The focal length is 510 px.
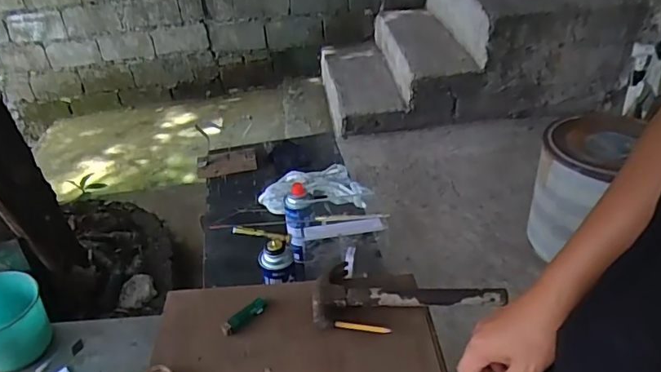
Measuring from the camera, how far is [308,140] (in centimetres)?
159.0

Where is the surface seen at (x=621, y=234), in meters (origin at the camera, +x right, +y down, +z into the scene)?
(0.265, 0.044, 0.487)

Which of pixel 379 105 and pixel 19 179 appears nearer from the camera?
pixel 19 179

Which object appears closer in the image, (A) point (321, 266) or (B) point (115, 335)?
(B) point (115, 335)

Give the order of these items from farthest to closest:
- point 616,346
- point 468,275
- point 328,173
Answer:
point 468,275 > point 328,173 > point 616,346

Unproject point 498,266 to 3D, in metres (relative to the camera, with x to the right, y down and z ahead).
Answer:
(0.637, 0.306, 2.003)

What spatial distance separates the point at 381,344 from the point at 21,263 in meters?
1.201

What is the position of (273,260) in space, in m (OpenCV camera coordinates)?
(-0.106, 0.139, 0.943)

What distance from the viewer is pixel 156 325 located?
80.4 centimetres

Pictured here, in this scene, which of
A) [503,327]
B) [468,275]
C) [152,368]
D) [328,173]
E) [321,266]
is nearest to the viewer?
[503,327]

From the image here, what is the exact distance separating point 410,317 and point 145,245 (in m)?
1.408

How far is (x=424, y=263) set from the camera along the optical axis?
1.958m

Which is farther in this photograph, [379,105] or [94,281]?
[379,105]

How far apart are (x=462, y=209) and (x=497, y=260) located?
0.929 ft

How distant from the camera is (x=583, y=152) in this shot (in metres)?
1.708

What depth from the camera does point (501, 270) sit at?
78.41 inches

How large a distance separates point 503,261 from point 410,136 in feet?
3.005

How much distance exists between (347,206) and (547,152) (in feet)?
2.701

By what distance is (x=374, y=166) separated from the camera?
2461 millimetres

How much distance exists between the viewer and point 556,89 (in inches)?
106.78

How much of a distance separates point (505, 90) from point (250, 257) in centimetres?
194.5

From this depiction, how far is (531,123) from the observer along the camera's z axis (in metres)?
2.720

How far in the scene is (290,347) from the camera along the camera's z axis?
29.54 inches
